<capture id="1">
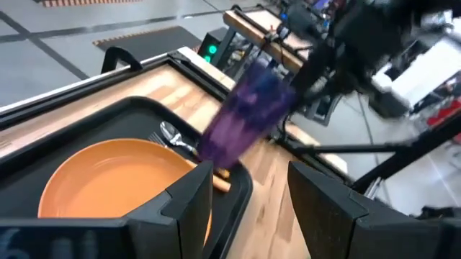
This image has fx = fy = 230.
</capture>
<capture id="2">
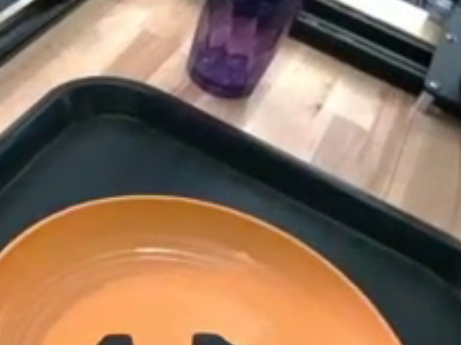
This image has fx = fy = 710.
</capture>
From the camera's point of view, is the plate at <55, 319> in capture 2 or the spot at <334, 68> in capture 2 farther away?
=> the spot at <334, 68> in capture 2
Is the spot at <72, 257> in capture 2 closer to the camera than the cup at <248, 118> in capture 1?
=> nope
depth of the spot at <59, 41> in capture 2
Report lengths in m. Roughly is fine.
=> 0.6 meters
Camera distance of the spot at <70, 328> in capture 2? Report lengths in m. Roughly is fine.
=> 0.4 meters
